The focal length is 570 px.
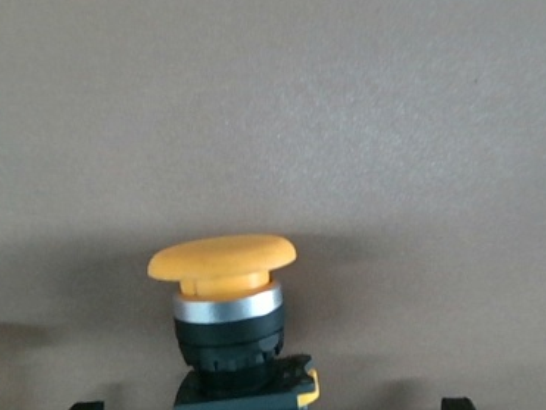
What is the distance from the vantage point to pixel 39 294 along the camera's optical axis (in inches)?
6.85

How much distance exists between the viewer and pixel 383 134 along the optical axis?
0.560 ft

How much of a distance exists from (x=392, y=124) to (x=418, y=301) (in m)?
0.055

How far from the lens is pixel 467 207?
0.559 feet

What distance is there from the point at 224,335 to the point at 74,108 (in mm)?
81

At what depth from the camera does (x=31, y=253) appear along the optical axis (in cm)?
17.4

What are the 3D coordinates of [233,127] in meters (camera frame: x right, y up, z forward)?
(-0.012, 0.023, 0.172)

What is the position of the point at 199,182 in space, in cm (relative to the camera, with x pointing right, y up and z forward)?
(-2.2, 0.7, 17.3)

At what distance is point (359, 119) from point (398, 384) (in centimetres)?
8.2

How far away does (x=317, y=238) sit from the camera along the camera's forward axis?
0.565 feet

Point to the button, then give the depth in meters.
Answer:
[222,263], 0.152 meters

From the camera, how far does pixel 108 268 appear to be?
6.84 inches

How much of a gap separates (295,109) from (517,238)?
7.9 cm

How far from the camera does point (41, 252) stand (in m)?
0.174

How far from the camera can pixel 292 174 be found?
17.2cm
